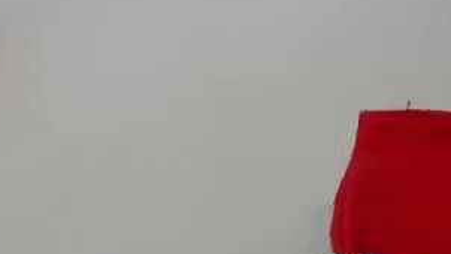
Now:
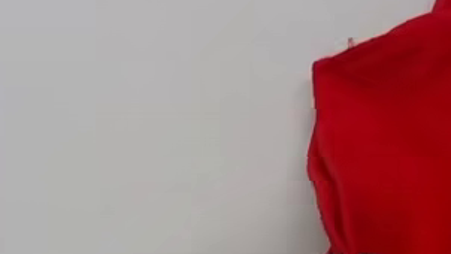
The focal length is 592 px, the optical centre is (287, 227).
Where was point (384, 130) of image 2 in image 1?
out of view
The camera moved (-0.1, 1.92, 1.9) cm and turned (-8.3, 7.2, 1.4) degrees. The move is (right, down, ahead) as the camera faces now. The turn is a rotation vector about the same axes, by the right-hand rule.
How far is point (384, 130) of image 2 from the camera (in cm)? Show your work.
Match in image 1: out of view, so can't triangulate
Depth ≈ 12.7 cm
